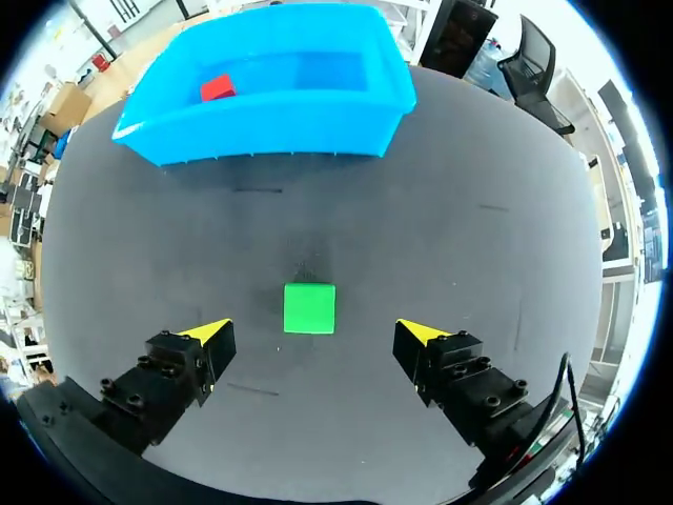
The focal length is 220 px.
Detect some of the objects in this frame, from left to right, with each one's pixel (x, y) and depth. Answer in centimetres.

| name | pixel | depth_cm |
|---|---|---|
| red block | [221, 86] | 14.2 |
| green cube | [309, 308] | 12.0 |

